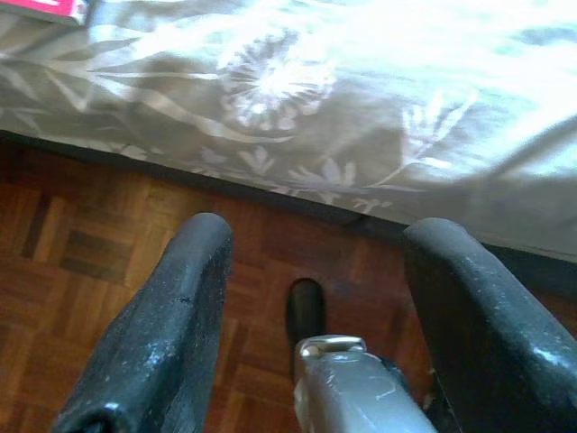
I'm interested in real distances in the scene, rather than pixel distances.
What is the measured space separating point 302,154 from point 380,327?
1.611ft

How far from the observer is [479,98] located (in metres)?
0.255

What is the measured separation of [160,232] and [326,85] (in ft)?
1.738

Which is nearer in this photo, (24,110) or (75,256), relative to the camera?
(24,110)

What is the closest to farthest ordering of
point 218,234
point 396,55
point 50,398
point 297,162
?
point 218,234 < point 396,55 < point 297,162 < point 50,398

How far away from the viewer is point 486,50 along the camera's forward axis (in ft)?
0.835

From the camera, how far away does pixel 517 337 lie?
2.31 inches

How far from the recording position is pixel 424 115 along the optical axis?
259 mm

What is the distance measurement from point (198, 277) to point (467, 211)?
0.282 meters

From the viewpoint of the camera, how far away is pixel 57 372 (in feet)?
2.249

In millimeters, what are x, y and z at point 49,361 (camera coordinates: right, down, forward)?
(-469, 279, 687)

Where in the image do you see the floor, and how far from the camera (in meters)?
(81, 261), 0.694 meters

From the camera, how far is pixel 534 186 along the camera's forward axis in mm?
264

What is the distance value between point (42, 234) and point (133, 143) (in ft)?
1.664

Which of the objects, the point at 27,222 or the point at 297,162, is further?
the point at 27,222

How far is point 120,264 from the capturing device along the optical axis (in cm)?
69.1

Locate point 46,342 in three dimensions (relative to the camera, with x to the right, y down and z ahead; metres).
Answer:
(-0.475, 0.244, 0.689)

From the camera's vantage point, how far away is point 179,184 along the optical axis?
0.696 m
